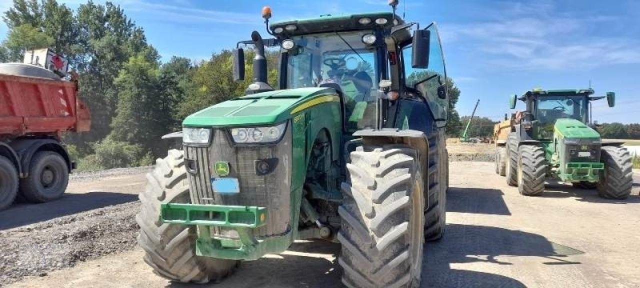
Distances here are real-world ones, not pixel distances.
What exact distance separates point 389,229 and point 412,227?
0.61 metres

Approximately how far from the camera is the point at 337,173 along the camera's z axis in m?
4.80

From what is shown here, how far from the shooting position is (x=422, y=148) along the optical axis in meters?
5.34

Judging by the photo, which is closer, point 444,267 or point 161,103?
point 444,267

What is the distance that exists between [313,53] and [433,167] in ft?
6.66

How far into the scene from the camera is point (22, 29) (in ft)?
136

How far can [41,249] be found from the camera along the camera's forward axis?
233 inches

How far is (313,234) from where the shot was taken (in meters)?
4.33

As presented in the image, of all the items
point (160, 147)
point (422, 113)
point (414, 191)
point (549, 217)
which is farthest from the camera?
point (160, 147)

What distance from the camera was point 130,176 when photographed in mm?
15945

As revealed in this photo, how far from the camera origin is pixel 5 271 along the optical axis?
511 centimetres

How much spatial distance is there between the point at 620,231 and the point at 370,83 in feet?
16.2

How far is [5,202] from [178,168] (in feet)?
24.1

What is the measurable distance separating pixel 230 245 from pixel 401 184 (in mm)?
1405

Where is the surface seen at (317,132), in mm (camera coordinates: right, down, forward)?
(-25, -105, 4363)

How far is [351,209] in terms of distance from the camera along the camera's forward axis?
12.4ft

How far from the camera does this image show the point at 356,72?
545cm

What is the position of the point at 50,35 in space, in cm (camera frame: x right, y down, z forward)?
(-2593, -1047, 4700)

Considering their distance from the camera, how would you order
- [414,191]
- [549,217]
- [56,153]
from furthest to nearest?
[56,153]
[549,217]
[414,191]

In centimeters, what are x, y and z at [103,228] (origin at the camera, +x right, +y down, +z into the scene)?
(-312, 122, 702)

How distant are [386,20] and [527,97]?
9.24 meters

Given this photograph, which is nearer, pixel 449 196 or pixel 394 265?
pixel 394 265

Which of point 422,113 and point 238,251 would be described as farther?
point 422,113
